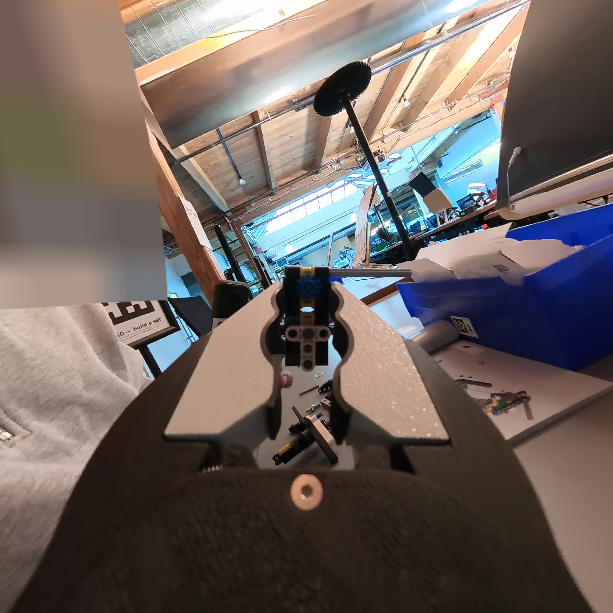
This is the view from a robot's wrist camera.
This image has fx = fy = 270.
<question>What's the depth of pixel 593,241 in this frame? Tell me briefly.</question>
<answer>The picture puts pixel 593,241 at a depth of 34.6 cm.</answer>
<question>What depth would a depth sensor at the camera report for pixel 10,345? Tell me briefly.</question>
<answer>The camera depth at pixel 10,345 is 23.1 cm.</answer>
<question>Need depth of pixel 496,318 from the camera. Tell me briefly.</question>
<answer>The z-distance from the camera to pixel 496,318 is 29.0 cm.</answer>
<question>Say whether pixel 392,539 is located less than 2 cm from the camera that shot this. Return a boolean.</question>
<answer>False</answer>
<question>camera to pixel 278,104 distance pls
Tell me briefly.</question>
<answer>Pixel 278,104 has a depth from the camera of 374.1 cm.</answer>
